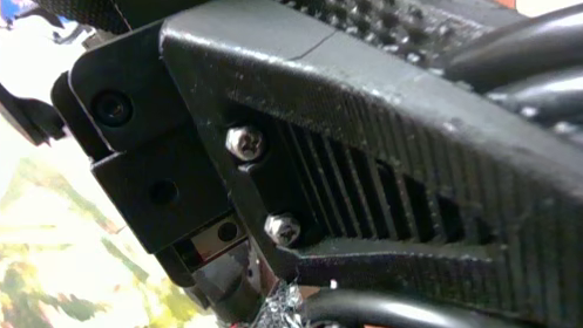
In this image, which is closer: the surface at [22, 121] or the surface at [99, 98]? the surface at [99, 98]
Could you estimate how far the surface at [373, 260] is from the camera? 0.062 m
Measure the straight-line distance from the surface at [283, 149] to the surface at [347, 244]. 0.022 m
Of the two, the surface at [184, 307] and the surface at [283, 149], which is closest to the camera? the surface at [283, 149]
